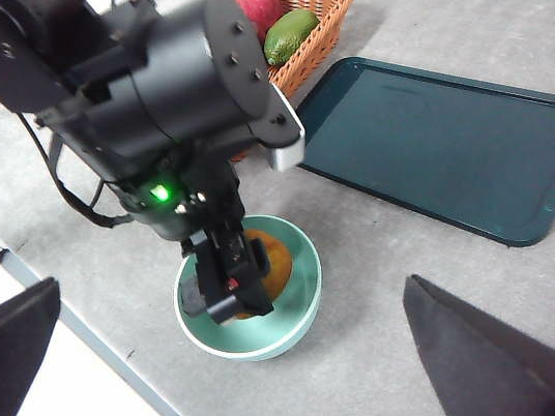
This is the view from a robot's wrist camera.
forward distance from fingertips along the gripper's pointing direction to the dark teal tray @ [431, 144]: 0.322 meters
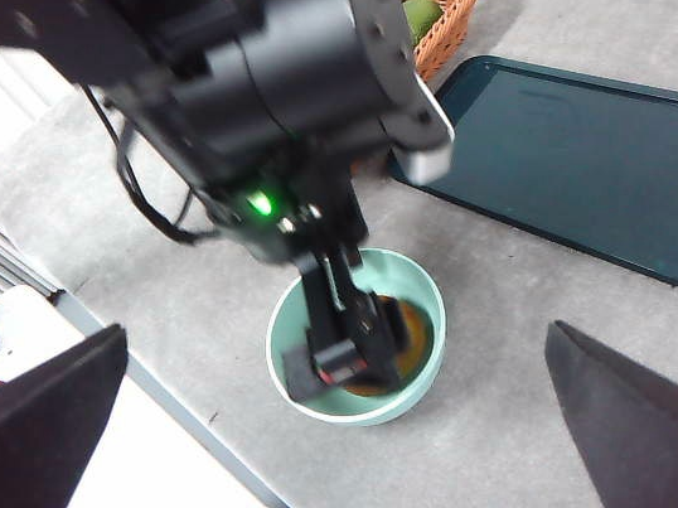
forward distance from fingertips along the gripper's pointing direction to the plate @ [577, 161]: 0.323 meters
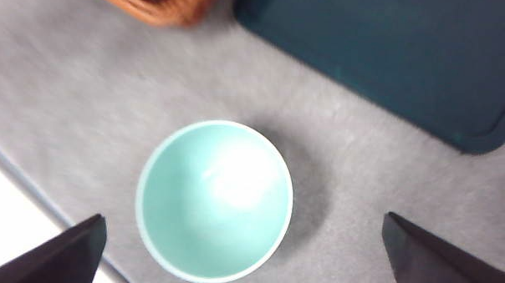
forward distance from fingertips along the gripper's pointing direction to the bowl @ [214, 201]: 0.181 meters
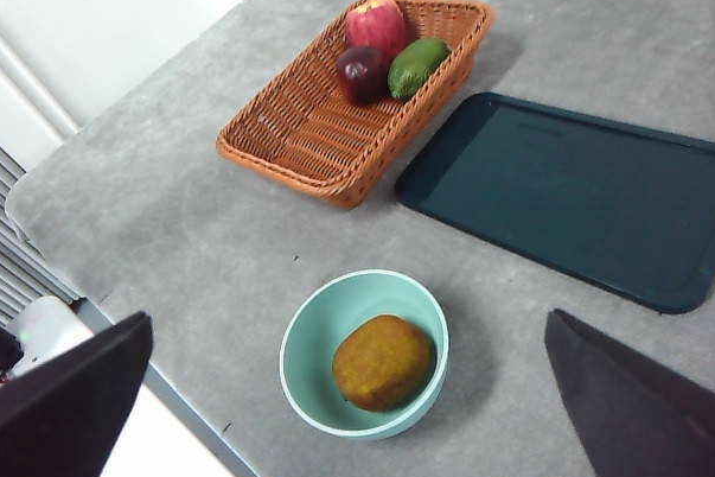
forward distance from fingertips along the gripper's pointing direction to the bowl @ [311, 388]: 0.200 meters
